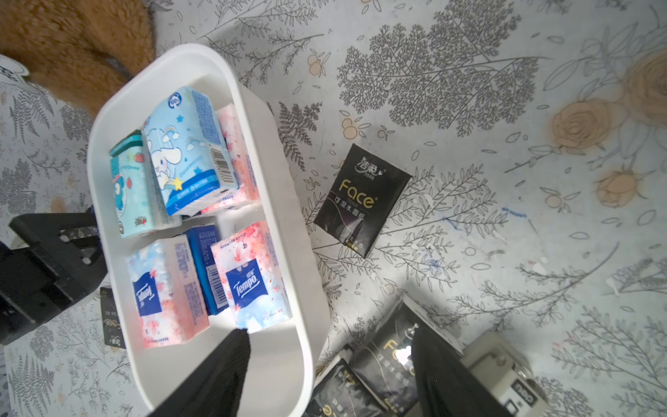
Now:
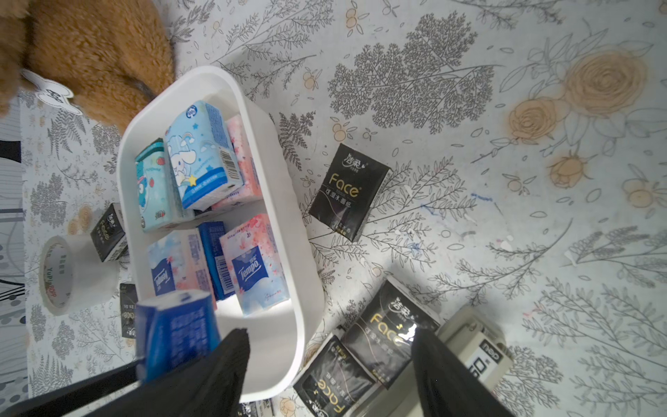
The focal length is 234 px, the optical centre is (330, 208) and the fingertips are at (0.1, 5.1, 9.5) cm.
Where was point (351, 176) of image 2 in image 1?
[366, 184]
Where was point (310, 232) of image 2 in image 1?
[314, 241]
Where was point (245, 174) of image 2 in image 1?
[240, 175]
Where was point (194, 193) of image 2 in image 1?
[180, 199]
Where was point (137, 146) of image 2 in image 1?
[111, 138]
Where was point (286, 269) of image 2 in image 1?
[287, 283]
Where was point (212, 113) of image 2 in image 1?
[200, 102]
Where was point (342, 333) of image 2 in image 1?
[349, 355]
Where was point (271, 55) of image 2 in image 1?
[269, 31]
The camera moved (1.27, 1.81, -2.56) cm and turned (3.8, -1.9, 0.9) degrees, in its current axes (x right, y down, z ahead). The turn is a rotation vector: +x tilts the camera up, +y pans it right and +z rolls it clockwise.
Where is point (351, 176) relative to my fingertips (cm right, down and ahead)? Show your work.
In image 1: (366, 184)
Lens distortion: small
Corrected for the turn = (366, 184) rotated by (-3.8, 1.9, -0.9) degrees = (374, 199)
Shift in x = 374 − 351 = 23 px
Pixels from centre = 374 − 330 = 44 px
Depth = (focal length × move right − pixels from centre × move ahead) ÷ shift = (234 × 1.27 − 44 × (-2.56)) ÷ 23 = (297.18 − (-112.64)) ÷ 23 = 409.82 ÷ 23 = 17.8 cm
Right of the camera ≈ 1.7 cm
Down from the camera ≈ -2.3 cm
Offset = (right, down, depth) − fingertips = (1.7, -2.3, 17.8) − (0.1, 5.1, 9.5) = (1.6, -7.4, 8.3) cm
Between the fingers? no
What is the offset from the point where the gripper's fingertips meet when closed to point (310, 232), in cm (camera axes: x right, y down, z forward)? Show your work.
In image 1: (314, 241)
Lens distortion: small
Corrected for the turn = (314, 241) rotated by (-3.8, 1.9, -0.9) degrees = (322, 257)
Shift in y = 257 − 232 = 25 px
Pixels from centre = 257 − 208 = 49 px
Depth = (focal length × move down − pixels from centre × move ahead) ÷ shift = (234 × 1.81 − 49 × (-2.56)) ÷ 25 = (423.54 − (-125.44)) ÷ 25 = 548.98 ÷ 25 = 22.0 cm
Right of the camera ≈ -1.8 cm
Down from the camera ≈ 2.1 cm
Offset = (right, down, depth) − fingertips = (-1.8, 2.1, 22.0) − (0.1, 5.1, 9.5) = (-1.9, -3.0, 12.5) cm
Between the fingers? no
